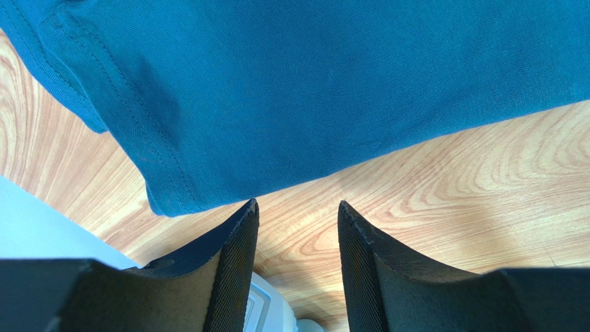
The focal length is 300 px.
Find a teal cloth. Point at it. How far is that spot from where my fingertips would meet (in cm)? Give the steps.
Where the fingertips would meet: at (297, 207), depth ≈ 14.9 cm
Teal cloth: at (249, 93), depth ≈ 13.3 cm
Forward = object depth - fingertip depth = 13.3 - 14.9 = -1.6 cm
Right of the fingertips ≈ -2.1 cm
Down from the fingertips ≈ -5.2 cm
Distance = sqrt(forward^2 + right^2 + down^2) = sqrt((-1.6)^2 + (-2.1)^2 + (-5.2)^2) = 5.8 cm
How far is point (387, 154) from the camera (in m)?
0.140
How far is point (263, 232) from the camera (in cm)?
20.5
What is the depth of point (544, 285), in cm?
3.2
